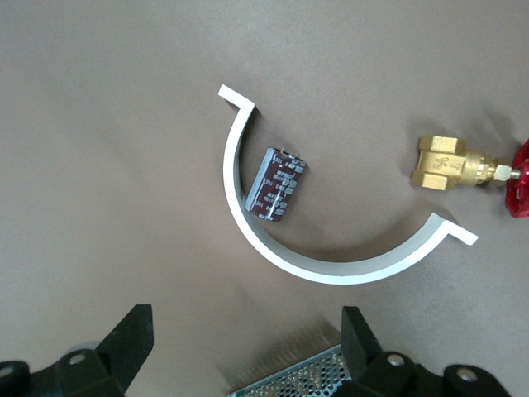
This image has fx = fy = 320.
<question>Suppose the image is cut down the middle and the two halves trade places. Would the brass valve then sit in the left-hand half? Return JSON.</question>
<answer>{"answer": "yes"}</answer>
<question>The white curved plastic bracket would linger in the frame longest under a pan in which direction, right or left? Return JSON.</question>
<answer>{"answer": "right"}</answer>
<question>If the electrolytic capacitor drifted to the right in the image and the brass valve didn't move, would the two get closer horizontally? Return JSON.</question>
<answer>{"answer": "yes"}</answer>
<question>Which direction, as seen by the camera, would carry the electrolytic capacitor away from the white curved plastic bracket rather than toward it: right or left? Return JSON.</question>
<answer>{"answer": "left"}</answer>
